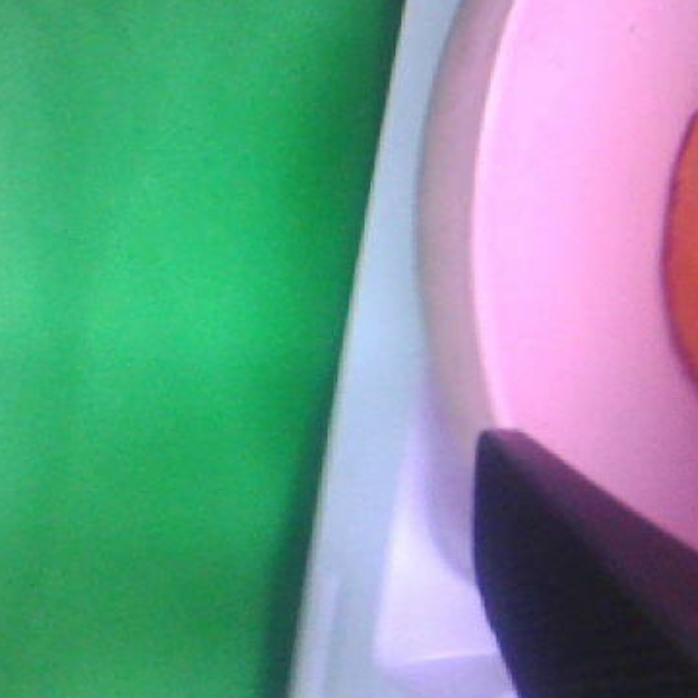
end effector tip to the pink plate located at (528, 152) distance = 13.6 cm
